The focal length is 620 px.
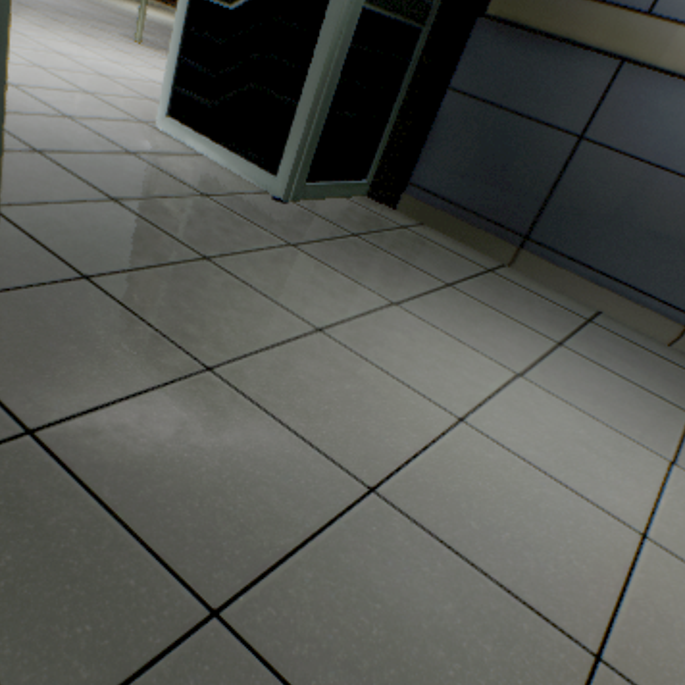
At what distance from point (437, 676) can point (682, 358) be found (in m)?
2.42

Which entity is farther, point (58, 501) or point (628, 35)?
point (628, 35)

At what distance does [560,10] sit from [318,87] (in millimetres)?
1120

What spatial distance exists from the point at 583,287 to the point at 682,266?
391mm

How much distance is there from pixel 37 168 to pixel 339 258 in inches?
48.5

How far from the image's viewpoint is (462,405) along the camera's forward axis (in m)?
1.82

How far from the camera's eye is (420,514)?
131cm

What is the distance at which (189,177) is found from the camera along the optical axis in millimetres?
2843

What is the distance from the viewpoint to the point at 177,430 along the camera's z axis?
1.25 metres

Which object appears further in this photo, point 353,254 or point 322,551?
point 353,254

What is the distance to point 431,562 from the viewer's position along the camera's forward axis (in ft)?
3.92

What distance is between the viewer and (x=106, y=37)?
588cm

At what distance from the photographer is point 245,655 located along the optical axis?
2.83 ft

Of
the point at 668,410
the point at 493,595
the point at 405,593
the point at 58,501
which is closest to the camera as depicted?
the point at 58,501

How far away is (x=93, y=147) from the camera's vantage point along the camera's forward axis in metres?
2.76

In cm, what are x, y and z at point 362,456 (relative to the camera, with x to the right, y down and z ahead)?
(4, 27, 141)

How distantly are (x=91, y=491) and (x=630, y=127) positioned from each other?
9.36 feet

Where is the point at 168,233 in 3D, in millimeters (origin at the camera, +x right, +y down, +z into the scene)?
(-633, -382, 2172)

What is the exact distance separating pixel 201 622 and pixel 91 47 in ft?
17.9

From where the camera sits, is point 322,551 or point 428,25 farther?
point 428,25

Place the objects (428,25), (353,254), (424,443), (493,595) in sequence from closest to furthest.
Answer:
(493,595) → (424,443) → (353,254) → (428,25)

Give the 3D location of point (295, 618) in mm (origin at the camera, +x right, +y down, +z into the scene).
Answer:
(-79, 446, 954)

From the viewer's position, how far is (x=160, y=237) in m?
2.12
